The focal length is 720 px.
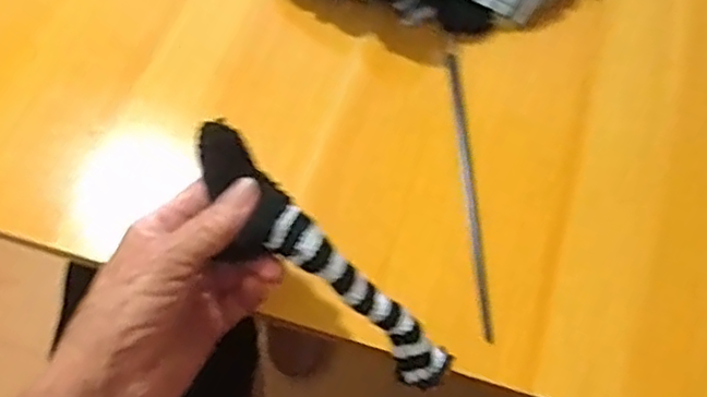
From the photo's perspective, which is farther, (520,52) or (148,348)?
(520,52)

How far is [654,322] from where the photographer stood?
1.320ft

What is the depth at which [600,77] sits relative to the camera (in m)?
0.488

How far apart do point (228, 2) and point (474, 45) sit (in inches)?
7.13

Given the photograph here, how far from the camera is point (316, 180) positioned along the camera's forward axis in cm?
45.0

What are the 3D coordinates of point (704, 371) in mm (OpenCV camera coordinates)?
(187, 92, 386)

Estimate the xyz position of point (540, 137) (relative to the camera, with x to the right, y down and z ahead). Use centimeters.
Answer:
(12.0, -3.9, 46.3)

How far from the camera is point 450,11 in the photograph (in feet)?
1.676

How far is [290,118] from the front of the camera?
47.6cm

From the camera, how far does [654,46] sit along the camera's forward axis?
50.2cm

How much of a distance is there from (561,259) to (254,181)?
0.615ft

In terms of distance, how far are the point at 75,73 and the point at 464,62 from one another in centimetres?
26.6

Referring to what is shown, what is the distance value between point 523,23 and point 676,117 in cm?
12.2

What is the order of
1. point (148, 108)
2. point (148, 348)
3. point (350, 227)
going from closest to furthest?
point (148, 348) < point (350, 227) < point (148, 108)

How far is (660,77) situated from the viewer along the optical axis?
1.595 feet

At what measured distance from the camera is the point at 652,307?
1.335 feet

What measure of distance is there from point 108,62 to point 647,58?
0.372 meters

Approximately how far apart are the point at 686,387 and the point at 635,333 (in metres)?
0.037

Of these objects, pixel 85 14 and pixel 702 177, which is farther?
pixel 85 14

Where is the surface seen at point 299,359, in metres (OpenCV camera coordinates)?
(-0.066, 0.197, 0.887)

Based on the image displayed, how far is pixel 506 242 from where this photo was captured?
427mm

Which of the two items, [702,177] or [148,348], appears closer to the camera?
[148,348]

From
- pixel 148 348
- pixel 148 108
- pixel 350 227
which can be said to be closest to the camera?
pixel 148 348
